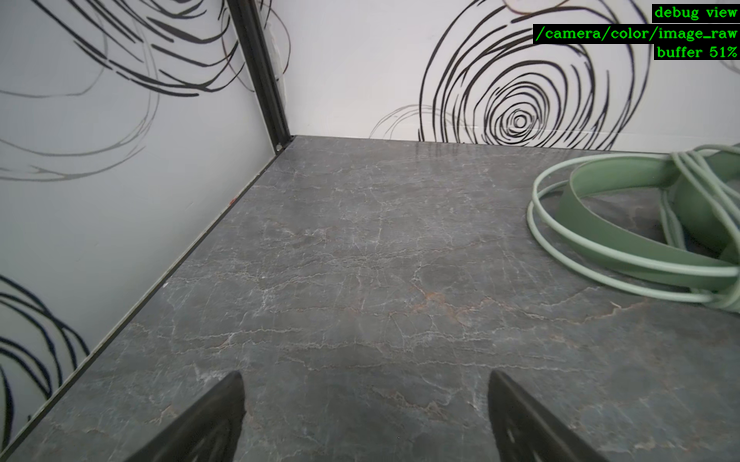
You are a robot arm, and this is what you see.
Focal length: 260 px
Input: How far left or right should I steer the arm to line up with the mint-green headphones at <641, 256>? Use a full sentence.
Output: I need to move sideways to line up with the mint-green headphones at <641, 256>, and the move is 215 millimetres to the right.
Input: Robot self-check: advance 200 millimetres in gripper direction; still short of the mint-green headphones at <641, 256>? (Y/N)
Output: N
